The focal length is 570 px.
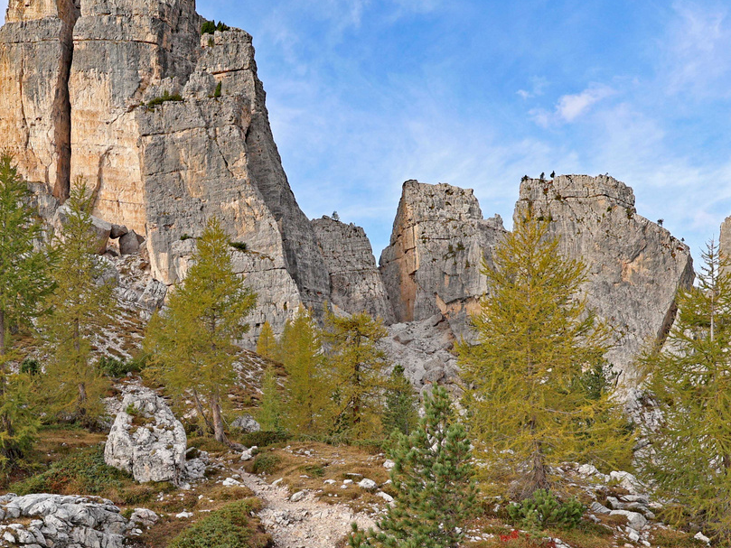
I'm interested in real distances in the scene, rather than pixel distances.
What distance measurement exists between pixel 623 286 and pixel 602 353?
67.4m

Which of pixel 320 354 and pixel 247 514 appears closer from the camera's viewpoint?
pixel 247 514

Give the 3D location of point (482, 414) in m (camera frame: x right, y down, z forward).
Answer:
(3.79, 5.14, 21.26)

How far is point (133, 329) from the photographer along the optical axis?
61920 mm

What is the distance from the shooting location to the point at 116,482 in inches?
768

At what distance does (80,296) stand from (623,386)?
2699 centimetres

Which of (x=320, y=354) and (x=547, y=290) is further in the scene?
(x=320, y=354)

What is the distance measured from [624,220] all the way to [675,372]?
6876 cm

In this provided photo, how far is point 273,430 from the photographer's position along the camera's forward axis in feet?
108

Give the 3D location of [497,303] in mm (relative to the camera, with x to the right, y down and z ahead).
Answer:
(4331, 1240, 22079)

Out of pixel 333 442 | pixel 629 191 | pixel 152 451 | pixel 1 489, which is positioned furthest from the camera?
pixel 629 191

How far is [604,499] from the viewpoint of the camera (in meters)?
23.7

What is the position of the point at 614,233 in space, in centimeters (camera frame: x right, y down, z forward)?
(3108, -457, 8656)

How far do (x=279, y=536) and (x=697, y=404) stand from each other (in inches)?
590

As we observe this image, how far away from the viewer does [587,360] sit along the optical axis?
22058 mm

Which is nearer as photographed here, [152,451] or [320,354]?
[152,451]

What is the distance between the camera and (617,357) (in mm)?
80832

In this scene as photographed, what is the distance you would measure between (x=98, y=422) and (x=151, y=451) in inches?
392

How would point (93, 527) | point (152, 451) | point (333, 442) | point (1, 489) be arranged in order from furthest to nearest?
point (333, 442)
point (152, 451)
point (1, 489)
point (93, 527)

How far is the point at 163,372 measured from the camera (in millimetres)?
27069

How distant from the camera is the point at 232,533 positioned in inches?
624

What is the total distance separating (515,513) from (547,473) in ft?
8.27

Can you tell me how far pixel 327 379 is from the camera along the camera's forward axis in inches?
1345
